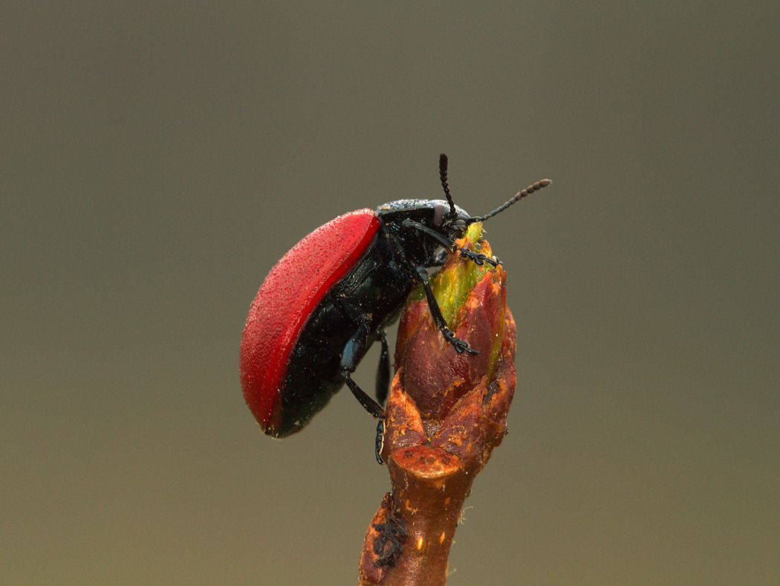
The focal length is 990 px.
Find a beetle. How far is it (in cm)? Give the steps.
Pixel: (347, 304)
Endpoints: (249, 407), (544, 180)
Size in pixels = sqrt((544 - 249)**2 + (407 - 180)**2) = 372 px
Physical size ~ 1.4 cm
Distance = focal length * physical size / size in pixels = 990 * 1.4 / 372 = 3.7 cm
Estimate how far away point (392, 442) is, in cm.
2.7
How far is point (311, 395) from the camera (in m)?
0.037
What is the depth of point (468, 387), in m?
0.027
